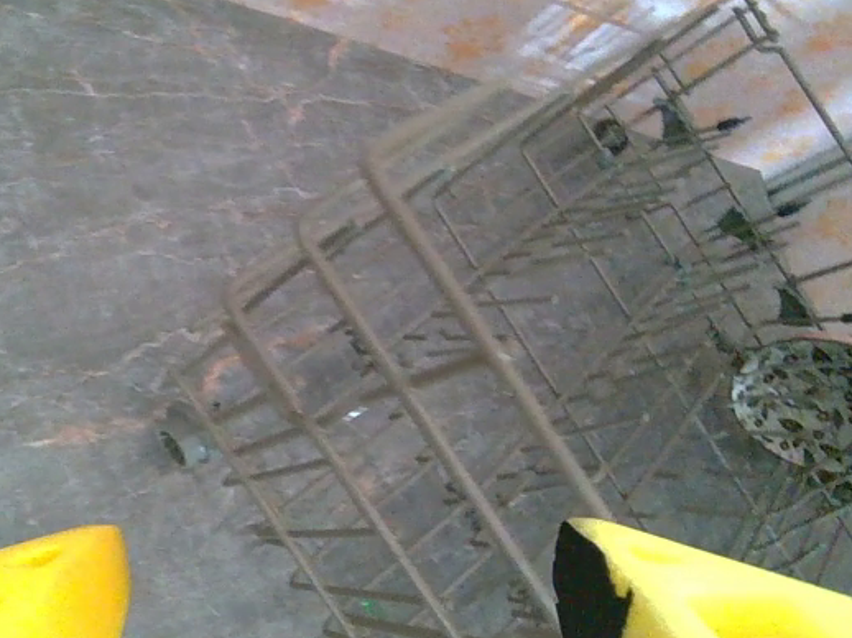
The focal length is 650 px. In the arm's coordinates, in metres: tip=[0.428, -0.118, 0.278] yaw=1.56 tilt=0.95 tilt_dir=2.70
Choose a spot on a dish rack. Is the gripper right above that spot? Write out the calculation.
Dish rack: at (487, 339)
Going straight down, the gripper lands at: (74, 567)
Offset right in the picture ~ 0.049 m
Offset up in the picture ~ 0.046 m
Picture right, in the arm's axes = (cos(yaw), sin(yaw)) = (cos(1.56), sin(1.56)) = (0.011, 1.000)
Picture up, in the arm's axes = (-sin(yaw), cos(yaw)) = (-1.000, 0.011)
Move = offset right * picture right + offset up * picture up = 0.049 * (0.011, 1.000) + 0.046 * (-1.000, 0.011) = (-0.045, 0.050) m
Goal = tip + move = (0.428, -0.118) + (-0.045, 0.050) = (0.383, -0.068) m
Distance to move = sqrt((-0.045)**2 + 0.050**2) = 0.067 m
Lined up (within 0.02 m)? 0.067 >= 0.02, so no
